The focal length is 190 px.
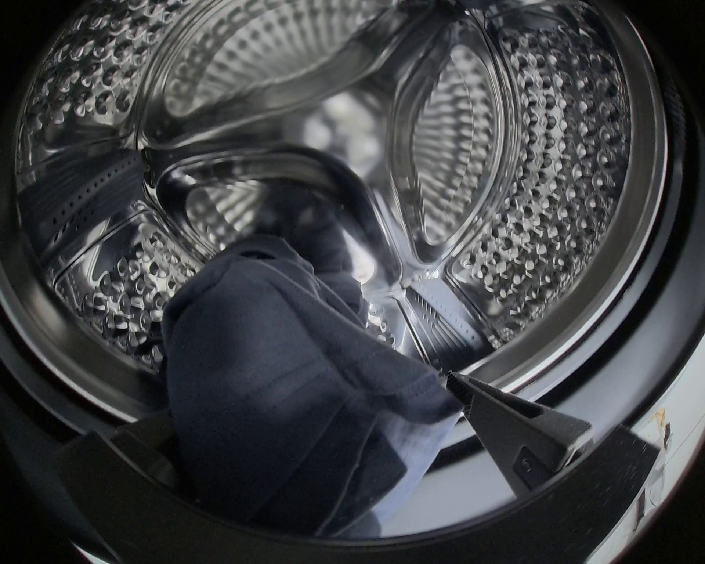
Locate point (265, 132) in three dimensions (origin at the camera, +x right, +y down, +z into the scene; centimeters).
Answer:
(-8.7, -14.9, 15.0)

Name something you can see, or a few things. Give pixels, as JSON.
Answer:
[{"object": "washing machine drum", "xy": [558, 147]}, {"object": "navy garment", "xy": [279, 381]}]

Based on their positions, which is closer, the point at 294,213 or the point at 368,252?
the point at 294,213

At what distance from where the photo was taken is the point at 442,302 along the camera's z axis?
0.227 meters

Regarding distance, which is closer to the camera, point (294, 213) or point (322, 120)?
point (322, 120)

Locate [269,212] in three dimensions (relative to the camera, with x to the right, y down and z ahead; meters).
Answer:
(-0.100, -0.083, 0.211)

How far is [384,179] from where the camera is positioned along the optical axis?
0.199m

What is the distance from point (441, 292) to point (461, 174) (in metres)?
0.177

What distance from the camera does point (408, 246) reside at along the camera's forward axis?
0.269 meters

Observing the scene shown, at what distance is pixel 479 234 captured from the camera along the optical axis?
0.256m

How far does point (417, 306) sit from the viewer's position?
0.844 feet

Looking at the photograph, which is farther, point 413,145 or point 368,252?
point 368,252

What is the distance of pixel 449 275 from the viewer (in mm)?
284

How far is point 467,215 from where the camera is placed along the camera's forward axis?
0.263 meters

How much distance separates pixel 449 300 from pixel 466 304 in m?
0.028

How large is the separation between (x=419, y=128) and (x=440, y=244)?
172mm

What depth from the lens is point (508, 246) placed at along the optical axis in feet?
0.691

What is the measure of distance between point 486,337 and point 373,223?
0.622 feet
